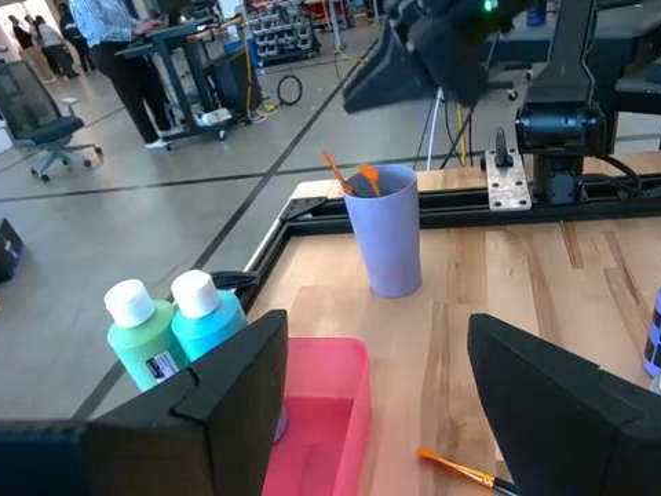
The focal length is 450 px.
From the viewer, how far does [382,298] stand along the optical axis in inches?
19.75

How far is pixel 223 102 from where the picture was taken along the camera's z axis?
14.019 feet

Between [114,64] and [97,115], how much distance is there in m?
1.985

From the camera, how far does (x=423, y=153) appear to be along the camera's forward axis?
2.920m

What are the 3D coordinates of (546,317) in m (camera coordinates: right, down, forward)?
(0.207, 0.067, 0.422)

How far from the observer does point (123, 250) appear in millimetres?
2673

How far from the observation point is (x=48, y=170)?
437.0 centimetres

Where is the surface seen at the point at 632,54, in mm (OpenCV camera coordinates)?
(495, -317, 716)

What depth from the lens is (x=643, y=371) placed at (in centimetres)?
35.2

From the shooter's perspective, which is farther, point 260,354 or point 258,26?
point 258,26

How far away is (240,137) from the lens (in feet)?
13.101

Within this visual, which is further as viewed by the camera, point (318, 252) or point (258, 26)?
point (258, 26)

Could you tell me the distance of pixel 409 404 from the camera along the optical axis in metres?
0.377

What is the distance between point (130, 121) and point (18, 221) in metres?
2.182

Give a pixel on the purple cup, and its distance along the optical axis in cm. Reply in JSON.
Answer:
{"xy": [386, 226], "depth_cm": 44.2}

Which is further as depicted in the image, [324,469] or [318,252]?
[318,252]

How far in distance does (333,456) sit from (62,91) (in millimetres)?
6400

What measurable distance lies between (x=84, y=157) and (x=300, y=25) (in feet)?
9.509
